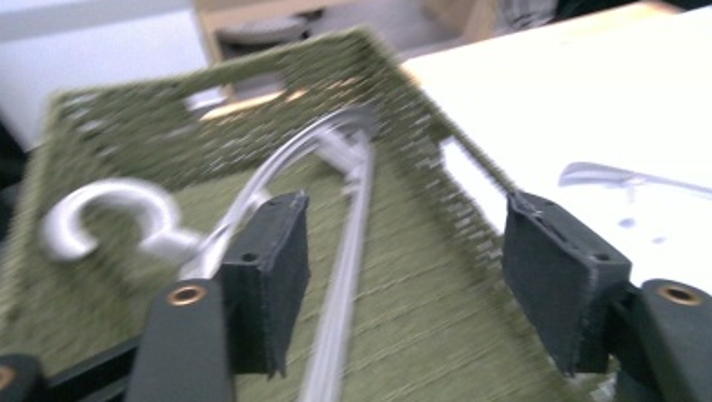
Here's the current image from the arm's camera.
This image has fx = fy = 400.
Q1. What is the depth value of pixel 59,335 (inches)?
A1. 8.2 inches or so.

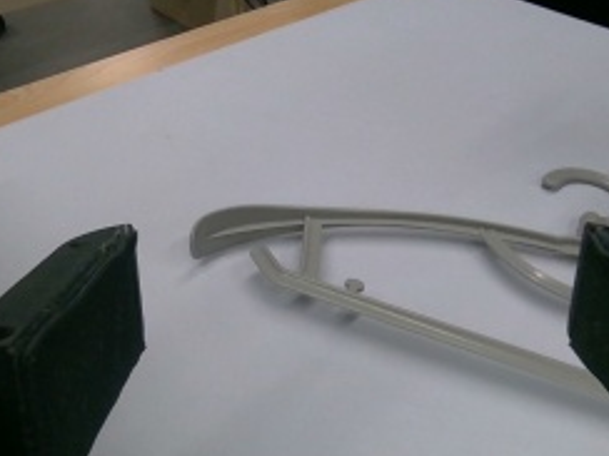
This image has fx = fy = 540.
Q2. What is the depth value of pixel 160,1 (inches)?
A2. 78.7 inches or so.

